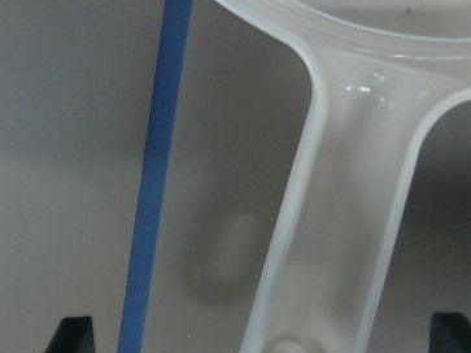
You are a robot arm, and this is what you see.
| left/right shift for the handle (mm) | right 36 |
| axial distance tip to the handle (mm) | 42 |
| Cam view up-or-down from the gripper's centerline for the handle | up |
